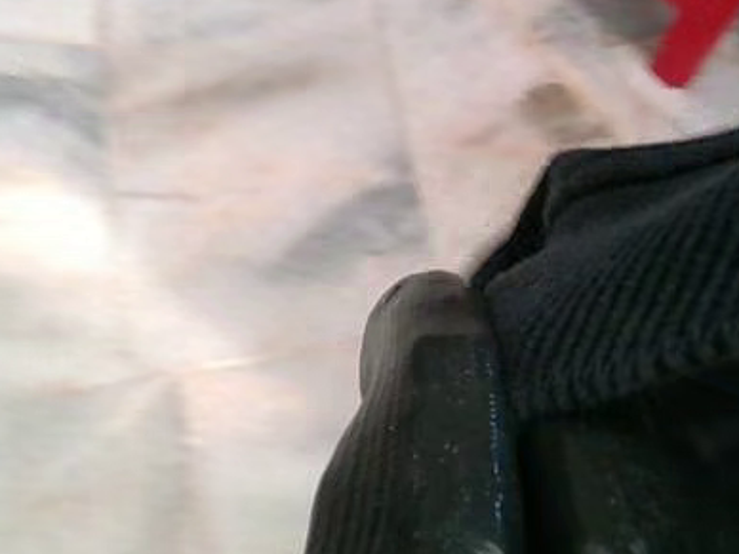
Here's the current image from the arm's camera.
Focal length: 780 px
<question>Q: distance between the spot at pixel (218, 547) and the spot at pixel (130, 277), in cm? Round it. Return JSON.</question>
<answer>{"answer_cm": 25}</answer>
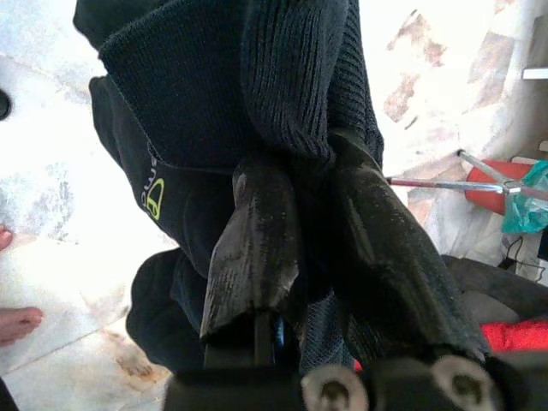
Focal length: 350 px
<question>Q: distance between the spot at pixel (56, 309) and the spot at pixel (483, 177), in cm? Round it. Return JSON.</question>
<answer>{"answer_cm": 133}</answer>
